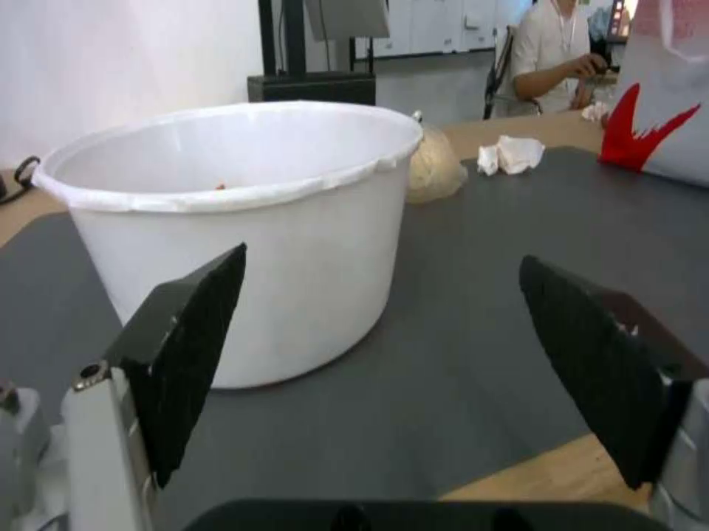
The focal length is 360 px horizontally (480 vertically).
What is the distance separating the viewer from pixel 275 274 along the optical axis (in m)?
0.162

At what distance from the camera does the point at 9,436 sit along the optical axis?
6.5cm

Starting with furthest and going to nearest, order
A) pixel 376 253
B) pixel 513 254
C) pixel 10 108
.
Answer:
1. pixel 10 108
2. pixel 513 254
3. pixel 376 253

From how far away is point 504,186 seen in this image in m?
0.452

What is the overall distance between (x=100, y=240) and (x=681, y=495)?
0.667 feet

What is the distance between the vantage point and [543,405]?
185 millimetres

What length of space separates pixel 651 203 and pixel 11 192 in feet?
2.636

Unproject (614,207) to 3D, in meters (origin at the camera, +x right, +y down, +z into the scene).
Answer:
(0.287, -0.049, 0.392)

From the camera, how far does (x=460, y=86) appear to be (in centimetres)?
305.8

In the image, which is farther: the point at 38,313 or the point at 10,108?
the point at 10,108

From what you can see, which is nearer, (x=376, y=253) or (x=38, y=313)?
(x=376, y=253)

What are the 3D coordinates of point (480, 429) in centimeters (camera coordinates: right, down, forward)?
(6.2, 6.0, 17.6)

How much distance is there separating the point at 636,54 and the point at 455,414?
49.2cm

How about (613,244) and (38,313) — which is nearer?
(38,313)

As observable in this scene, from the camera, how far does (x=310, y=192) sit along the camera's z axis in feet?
0.484

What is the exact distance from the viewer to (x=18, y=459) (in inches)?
2.56

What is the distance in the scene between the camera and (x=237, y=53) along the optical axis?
652 millimetres

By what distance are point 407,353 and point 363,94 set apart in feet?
1.521

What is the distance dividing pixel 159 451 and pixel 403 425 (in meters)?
0.125

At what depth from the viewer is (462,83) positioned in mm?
3054

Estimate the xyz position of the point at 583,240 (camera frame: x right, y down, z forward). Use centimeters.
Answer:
(21.2, -1.9, 33.0)

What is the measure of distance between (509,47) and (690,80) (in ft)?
6.085

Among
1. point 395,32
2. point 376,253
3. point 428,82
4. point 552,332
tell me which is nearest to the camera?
point 552,332
